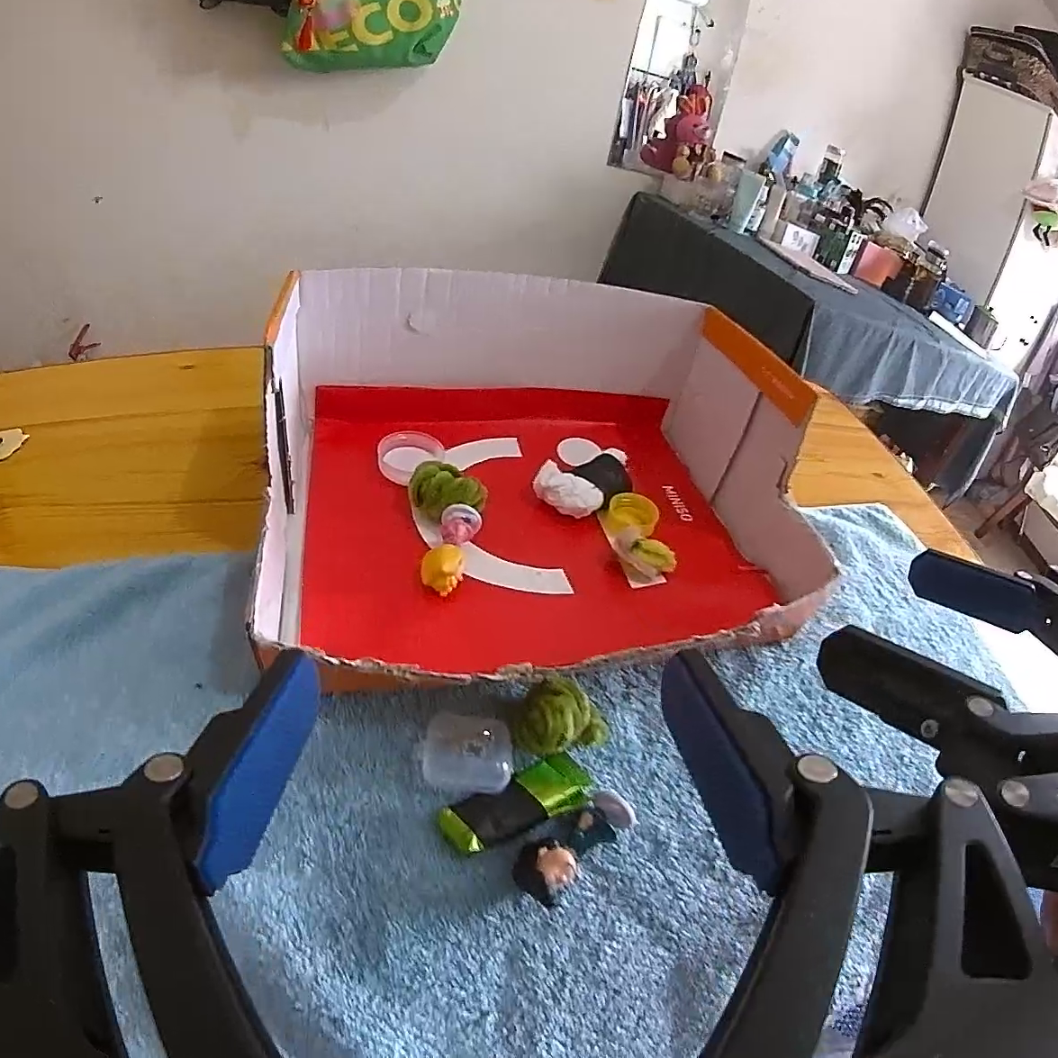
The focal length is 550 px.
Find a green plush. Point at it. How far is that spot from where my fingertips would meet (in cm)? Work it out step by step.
Where the fingertips would meet: at (488, 656), depth ≈ 13.1 cm
Green plush: at (556, 718), depth ≈ 20.2 cm
Forward = object depth − fingertip depth = 20.2 − 13.1 = 7.1 cm
Right of the fingertips ≈ 2.6 cm
Down from the fingertips ≈ 4.5 cm
Straight-line distance = √(forward² + right² + down²) = √(7.1² + 2.6² + 4.5²) = 8.8 cm
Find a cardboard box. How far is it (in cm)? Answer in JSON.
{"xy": [340, 328], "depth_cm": 31.9}
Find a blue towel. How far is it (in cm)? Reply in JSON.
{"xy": [370, 942], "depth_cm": 15.0}
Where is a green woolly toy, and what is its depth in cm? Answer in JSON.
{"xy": [435, 486], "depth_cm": 29.3}
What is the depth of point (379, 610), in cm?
25.4
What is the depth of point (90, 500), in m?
0.284
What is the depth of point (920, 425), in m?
1.425
